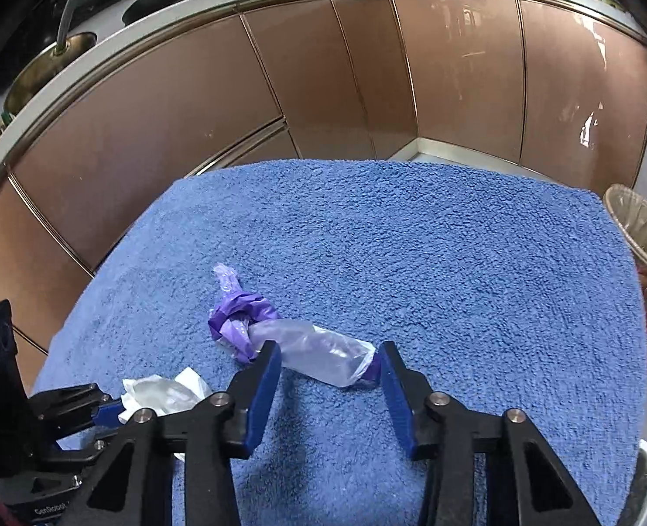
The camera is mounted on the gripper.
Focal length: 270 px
point column 159, row 207 distance to camera ... 13.9 inches
shallower of point column 197, row 220 and point column 447, row 383 ... Point column 447, row 383
viewer distance to point column 187, row 273 ... 8.5 inches
depth order point column 368, row 407 vs point column 250, row 118 - farther ... Point column 250, row 118
point column 289, row 120 camera depth ... 24.1 inches
